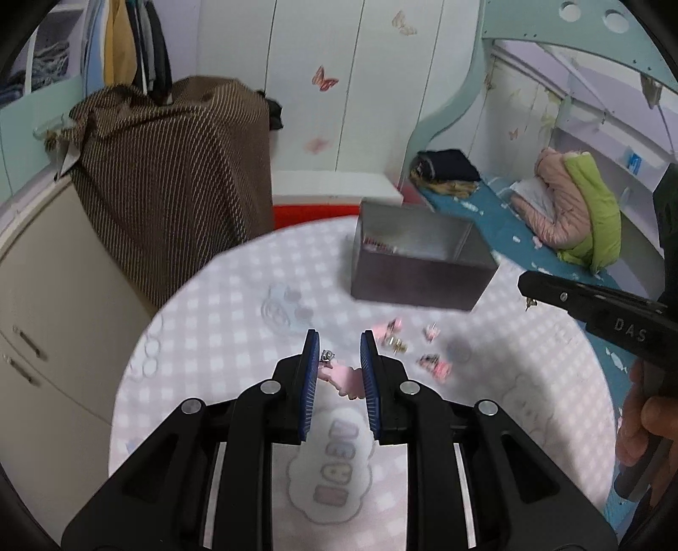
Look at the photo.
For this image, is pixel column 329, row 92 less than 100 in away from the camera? Yes.
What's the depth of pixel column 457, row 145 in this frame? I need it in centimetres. Approx. 126.9 cm.
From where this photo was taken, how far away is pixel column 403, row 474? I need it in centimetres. Approx. 14.3 cm.
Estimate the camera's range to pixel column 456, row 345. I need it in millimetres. Approx. 233 mm.
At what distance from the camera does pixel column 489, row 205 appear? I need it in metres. Approx. 1.177 m.
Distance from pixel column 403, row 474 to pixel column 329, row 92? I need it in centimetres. Approx. 133.1 cm.
